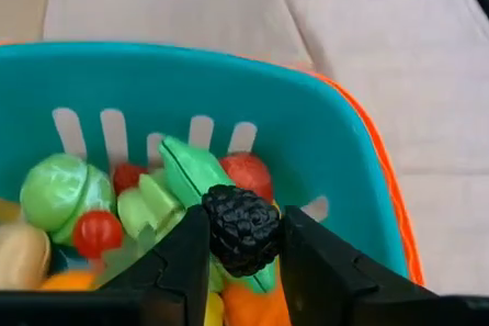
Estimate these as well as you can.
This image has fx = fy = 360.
Would it be a mistake to describe the small black bumpy toy berry at (245, 217) as being to the right of the small red tomato at (98, 233) in this photo?
no

If the rule is 'grab the small black bumpy toy berry at (245, 217) unless it is farther from the camera than the small red tomato at (98, 233)', should the small black bumpy toy berry at (245, 217) be grabbed?
yes

If the only one of the small black bumpy toy berry at (245, 217) and the small red tomato at (98, 233) left unmoved is the one nearest the lens, is the small red tomato at (98, 233) left unmoved?
no

If the small black bumpy toy berry at (245, 217) and the small red tomato at (98, 233) are sorted by x with reverse=False, which ends up last, the small red tomato at (98, 233) or the small black bumpy toy berry at (245, 217)?
the small black bumpy toy berry

